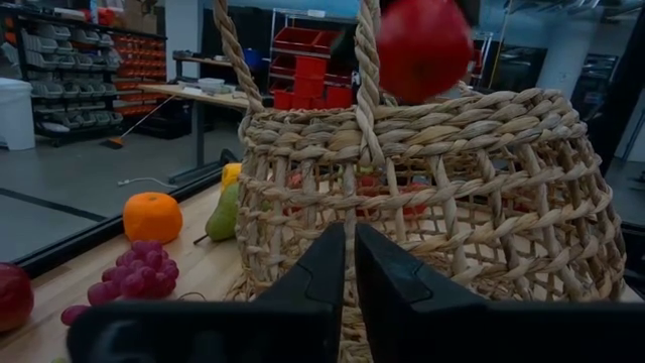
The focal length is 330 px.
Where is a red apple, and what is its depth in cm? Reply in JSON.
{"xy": [16, 293], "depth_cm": 28.2}
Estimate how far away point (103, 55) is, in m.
3.490
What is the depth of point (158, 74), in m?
3.843
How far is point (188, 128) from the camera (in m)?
3.603
